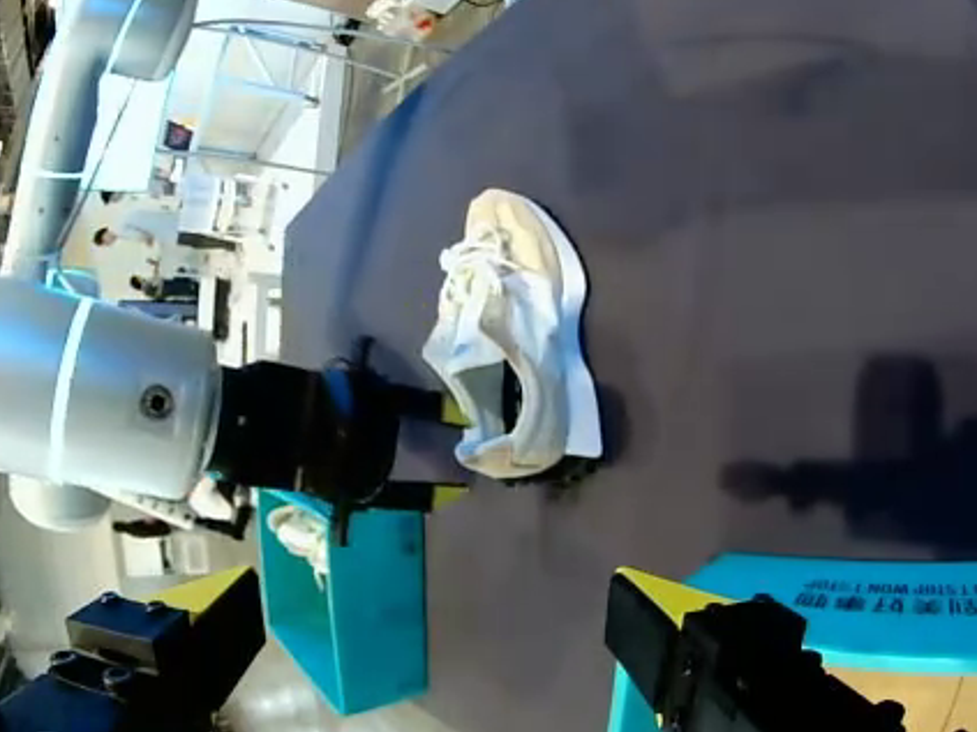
the shoe at (511, 322) camera distance: 39 centimeters
the shoe at (511, 322) real width: 14 centimeters
